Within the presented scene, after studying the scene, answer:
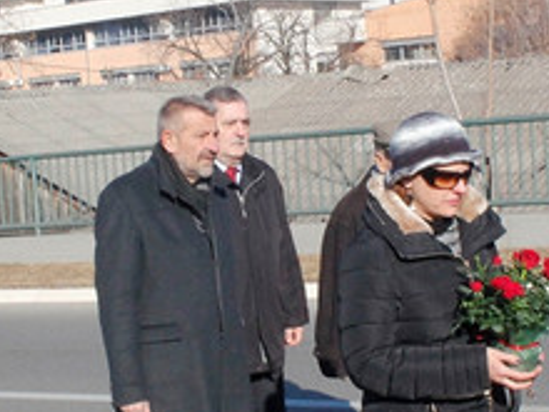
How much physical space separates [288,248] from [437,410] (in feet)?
8.05

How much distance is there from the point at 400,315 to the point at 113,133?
26146 mm

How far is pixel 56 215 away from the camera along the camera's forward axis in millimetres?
22498

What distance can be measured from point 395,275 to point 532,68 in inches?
1001

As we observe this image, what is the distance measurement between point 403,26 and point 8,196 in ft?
179

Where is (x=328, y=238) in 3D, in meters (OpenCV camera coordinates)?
(0.23, 0.14, 6.03)

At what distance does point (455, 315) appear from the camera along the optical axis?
384cm

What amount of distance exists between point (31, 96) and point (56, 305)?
1622 cm

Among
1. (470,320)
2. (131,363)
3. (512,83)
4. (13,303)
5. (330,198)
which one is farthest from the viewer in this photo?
(512,83)

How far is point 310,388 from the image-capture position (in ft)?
33.0

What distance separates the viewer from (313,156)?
2043 cm

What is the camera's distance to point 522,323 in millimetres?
3632

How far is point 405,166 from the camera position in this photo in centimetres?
379

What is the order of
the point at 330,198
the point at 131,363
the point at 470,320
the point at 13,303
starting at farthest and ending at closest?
the point at 330,198 > the point at 13,303 > the point at 131,363 > the point at 470,320

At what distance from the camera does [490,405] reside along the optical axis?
3898 mm

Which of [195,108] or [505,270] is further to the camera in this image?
[195,108]

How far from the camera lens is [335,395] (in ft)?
32.1

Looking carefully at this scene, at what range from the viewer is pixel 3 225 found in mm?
22708

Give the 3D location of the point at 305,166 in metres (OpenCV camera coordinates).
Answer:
(0.45, -0.57, 20.51)

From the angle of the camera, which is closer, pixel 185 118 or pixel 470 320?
pixel 470 320

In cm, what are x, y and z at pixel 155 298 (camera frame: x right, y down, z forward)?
(-44, 34, 524)

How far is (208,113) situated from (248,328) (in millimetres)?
859

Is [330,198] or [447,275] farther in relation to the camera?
[330,198]
